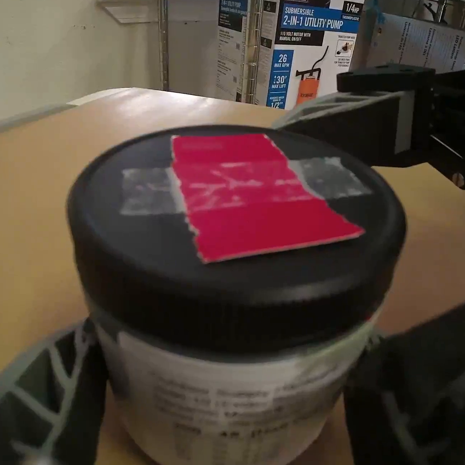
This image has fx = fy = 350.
If the photo were rotated 90 degrees clockwise, which would be further left: the paint jar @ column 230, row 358 or the black lid? the paint jar
Measuring sideways from the black lid, which edge of the frame, right or left, could a ruler reach in the shortest distance? left
Suppose the picture is reflected across a vertical line. Would the paint jar then sit to the right or left of the black lid? left
